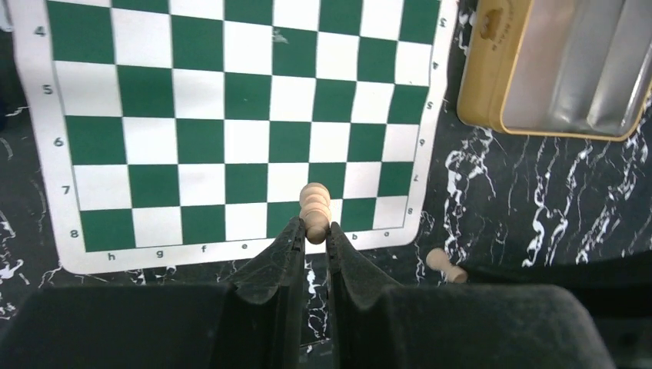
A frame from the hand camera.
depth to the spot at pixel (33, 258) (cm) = 26.0
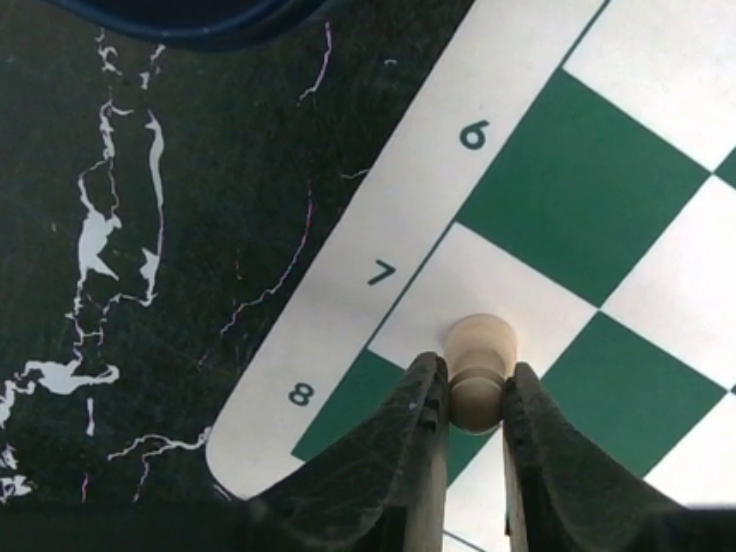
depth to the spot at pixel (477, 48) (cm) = 13.7
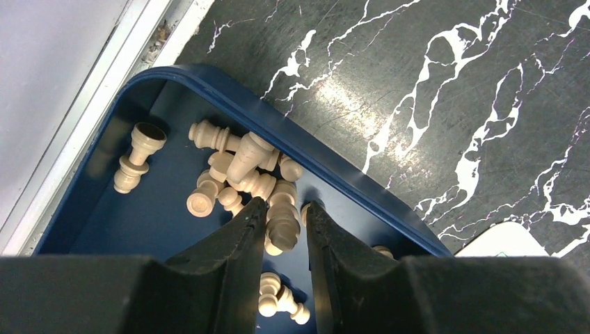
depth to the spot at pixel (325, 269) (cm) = 7.4
